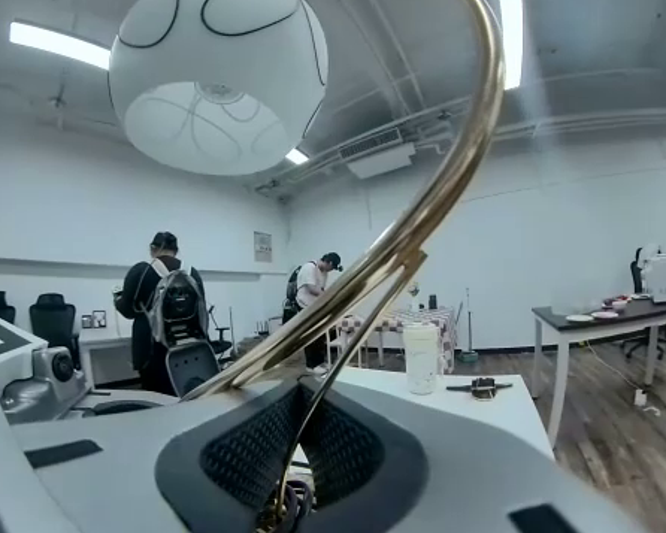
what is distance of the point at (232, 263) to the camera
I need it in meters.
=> The distance between the lens and the point at (232, 263) is 3.339 m.
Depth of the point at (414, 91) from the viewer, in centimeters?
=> Seen from the camera, the point at (414, 91) lies at a depth of 248.8 cm.
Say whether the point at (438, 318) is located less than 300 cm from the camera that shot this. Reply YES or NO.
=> YES
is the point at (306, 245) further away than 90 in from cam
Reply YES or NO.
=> YES
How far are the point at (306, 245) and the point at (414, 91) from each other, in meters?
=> The distance of the point at (306, 245) from the point at (414, 91) is about 3.055 m.
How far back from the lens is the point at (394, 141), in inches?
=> In this image, the depth of the point at (394, 141) is roughly 105.6 in.
